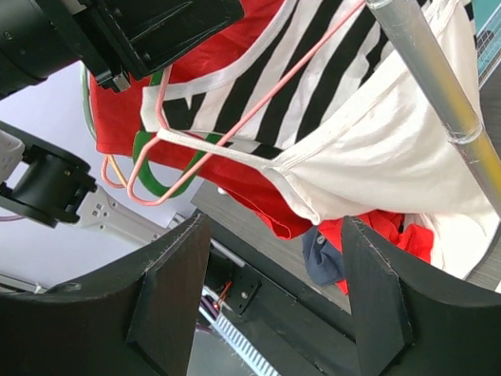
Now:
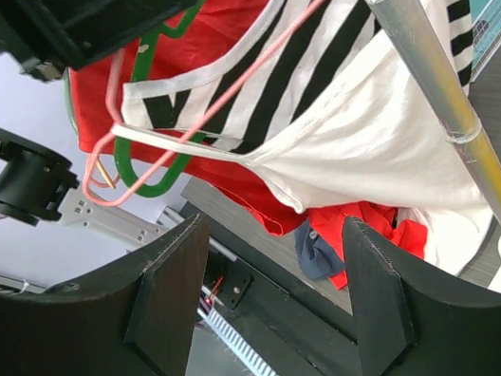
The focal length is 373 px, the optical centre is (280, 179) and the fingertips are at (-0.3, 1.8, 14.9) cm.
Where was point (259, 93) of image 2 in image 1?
[270, 96]
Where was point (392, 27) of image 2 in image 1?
[393, 30]
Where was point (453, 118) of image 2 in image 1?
[453, 118]
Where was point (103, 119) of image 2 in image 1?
[121, 121]
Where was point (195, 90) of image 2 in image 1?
[210, 93]
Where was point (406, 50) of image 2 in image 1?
[407, 52]
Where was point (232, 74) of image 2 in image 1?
[245, 78]
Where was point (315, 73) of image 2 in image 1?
[323, 76]
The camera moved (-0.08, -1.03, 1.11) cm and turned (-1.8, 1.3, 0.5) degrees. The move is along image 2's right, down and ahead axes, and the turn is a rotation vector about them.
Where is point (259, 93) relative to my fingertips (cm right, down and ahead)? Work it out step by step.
Same point in image 1: (270, 96)
Lens distortion: small
Corrected for the turn = (270, 96) rotated by (1.8, -1.3, -0.5) degrees = (261, 84)
Parallax in y = 84 - 93 = -9 px, too small to triangulate
Estimated depth ≈ 30.5 cm
Right of the camera = (x - centre x) · depth / focal length = (259 - 280) · 30.5 / 373 = -1.7 cm
Down from the camera = (y - centre y) · depth / focal length = (93 - 179) · 30.5 / 373 = -7.0 cm
From the fingertips = (right, down, depth) - fingertips = (-1.7, -7.0, 30.5) - (-0.3, 1.8, 14.9) = (-1.4, -8.8, 15.6) cm
Is that point where the fingertips would close? no
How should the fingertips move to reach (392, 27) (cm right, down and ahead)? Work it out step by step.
Same point in image 1: (393, 30)
Lens distortion: small
Corrected for the turn = (393, 30) rotated by (1.8, -1.3, -0.5) degrees = (384, 16)
Parallax in y = 16 - 27 = -11 px
Pixels from centre = 16 - 179 = -163 px
Depth = (focal length · move down - pixels from centre · move ahead) / parallax = (373 · (-1.03) - (-163) · 1.11) / (-11) = (-384.19 - (-180.93)) / (-11) = -203.26 / (-11) = 18.5 cm
Right of the camera = (x - centre x) · depth / focal length = (392 - 280) · 18.5 / 373 = 5.6 cm
Down from the camera = (y - centre y) · depth / focal length = (27 - 179) · 18.5 / 373 = -7.5 cm
From the fingertips = (right, down, depth) - fingertips = (5.6, -7.5, 18.5) - (-0.3, 1.8, 14.9) = (5.9, -9.3, 3.6) cm
Is that point where the fingertips would close? no
